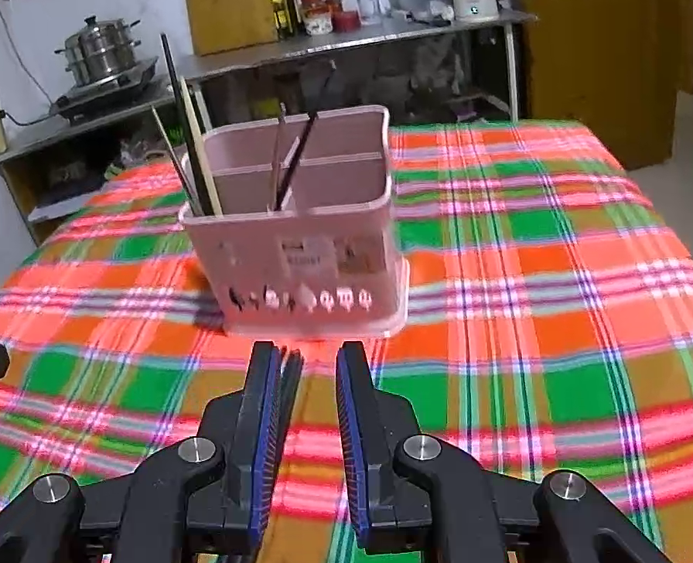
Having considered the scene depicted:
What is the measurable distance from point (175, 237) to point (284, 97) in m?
1.306

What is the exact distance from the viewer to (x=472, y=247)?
41.1 centimetres

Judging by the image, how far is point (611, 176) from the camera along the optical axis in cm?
45.6

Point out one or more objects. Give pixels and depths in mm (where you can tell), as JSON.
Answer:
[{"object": "dark chopsticks", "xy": [288, 377]}, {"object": "pink holder", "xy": [300, 230], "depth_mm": 303}]

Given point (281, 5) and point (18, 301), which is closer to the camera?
point (18, 301)

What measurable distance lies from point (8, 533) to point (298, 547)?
0.209m

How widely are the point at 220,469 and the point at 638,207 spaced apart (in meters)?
0.459

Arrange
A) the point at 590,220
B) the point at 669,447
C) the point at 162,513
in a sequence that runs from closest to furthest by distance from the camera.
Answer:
the point at 162,513
the point at 669,447
the point at 590,220

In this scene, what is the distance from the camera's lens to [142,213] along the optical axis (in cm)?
57.1

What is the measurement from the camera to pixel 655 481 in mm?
212

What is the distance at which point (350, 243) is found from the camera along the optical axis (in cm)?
30.7

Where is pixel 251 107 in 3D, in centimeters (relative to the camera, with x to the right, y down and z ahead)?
(-34.3, -63.9, 164.5)

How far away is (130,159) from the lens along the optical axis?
4.521 feet

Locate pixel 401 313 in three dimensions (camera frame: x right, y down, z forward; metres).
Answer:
(0.042, 0.024, 0.358)

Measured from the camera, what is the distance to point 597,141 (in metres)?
0.558

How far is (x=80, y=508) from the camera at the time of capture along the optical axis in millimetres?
64

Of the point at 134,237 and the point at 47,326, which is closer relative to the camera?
the point at 47,326

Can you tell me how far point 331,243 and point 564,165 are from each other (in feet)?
1.082
